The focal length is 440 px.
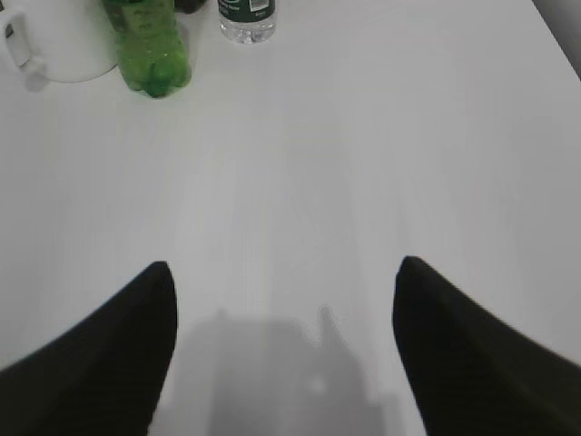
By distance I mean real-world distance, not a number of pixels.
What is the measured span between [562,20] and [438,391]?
0.524 m

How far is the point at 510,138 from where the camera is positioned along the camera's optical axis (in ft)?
1.202

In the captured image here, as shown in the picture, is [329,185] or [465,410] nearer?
[465,410]

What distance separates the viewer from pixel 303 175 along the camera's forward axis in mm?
346

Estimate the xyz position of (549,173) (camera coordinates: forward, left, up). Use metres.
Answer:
(0.346, -0.198, 0.021)

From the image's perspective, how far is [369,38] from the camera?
0.440 metres

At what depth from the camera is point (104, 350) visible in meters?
0.078

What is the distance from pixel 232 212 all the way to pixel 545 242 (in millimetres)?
222

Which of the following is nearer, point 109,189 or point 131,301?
point 131,301

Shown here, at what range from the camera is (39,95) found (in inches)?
15.62

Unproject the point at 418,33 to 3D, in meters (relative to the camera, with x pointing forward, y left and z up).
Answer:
(0.444, -0.125, 0.167)

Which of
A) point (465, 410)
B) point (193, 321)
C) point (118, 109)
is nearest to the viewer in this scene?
point (465, 410)

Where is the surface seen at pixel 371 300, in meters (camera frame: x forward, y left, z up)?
(0.289, -0.051, -0.064)

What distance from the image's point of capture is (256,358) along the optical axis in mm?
269

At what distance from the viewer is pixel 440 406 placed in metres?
0.092

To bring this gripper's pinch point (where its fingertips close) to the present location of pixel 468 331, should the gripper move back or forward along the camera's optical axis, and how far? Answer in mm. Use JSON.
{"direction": "back", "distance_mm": 38}

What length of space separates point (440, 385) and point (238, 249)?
0.749 ft

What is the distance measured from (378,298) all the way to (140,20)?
10.72 inches

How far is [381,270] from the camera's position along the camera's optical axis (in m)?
0.301

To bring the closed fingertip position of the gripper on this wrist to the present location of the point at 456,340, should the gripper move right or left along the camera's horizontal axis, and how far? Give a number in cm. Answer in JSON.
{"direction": "right", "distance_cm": 3.2}

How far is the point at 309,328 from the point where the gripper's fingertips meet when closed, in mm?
167

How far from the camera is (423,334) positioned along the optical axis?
0.330ft

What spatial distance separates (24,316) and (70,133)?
0.514ft

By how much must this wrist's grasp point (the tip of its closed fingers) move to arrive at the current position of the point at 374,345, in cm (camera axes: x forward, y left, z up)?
(15.2, -5.1, -6.3)

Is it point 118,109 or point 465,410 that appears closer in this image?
point 465,410

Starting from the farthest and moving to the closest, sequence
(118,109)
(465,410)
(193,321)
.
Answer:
1. (118,109)
2. (193,321)
3. (465,410)

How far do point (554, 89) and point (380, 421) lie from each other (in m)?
0.324
